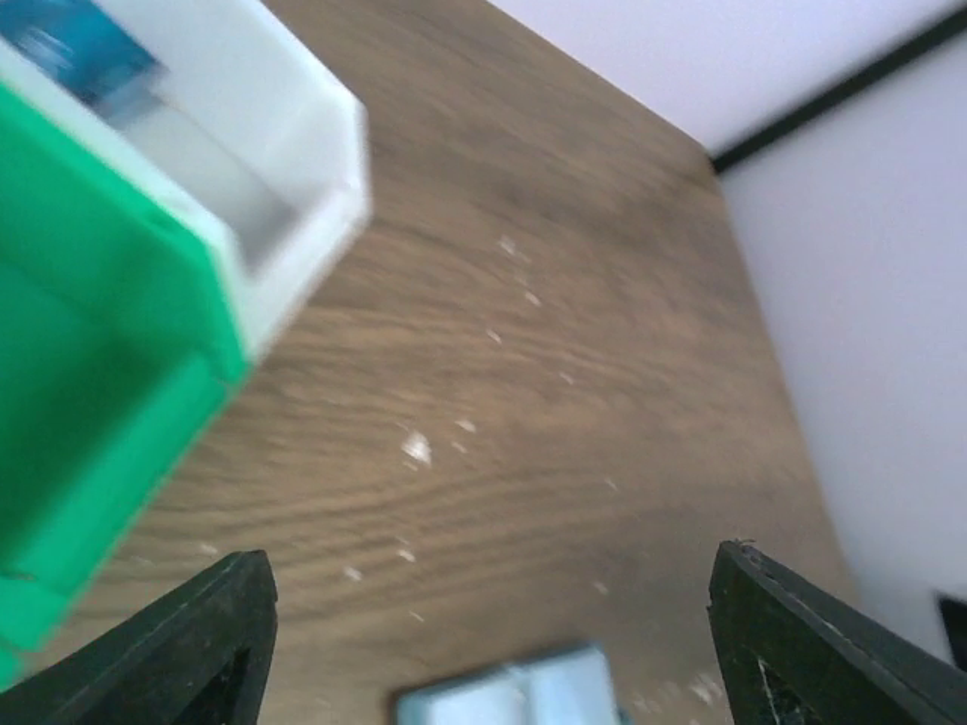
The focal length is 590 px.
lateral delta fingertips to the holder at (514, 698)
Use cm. Best guess: 1.2cm to the right.
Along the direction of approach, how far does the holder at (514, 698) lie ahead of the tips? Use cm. That'd be 13.6cm.
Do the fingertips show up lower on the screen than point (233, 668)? No.
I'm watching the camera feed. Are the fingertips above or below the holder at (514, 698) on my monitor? In the photo, the fingertips are above the holder at (514, 698).
